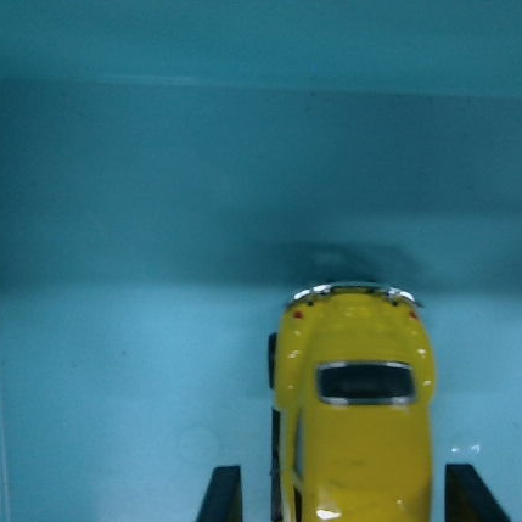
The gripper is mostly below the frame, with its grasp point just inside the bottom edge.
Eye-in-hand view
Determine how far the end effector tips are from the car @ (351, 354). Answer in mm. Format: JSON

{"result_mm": 44}

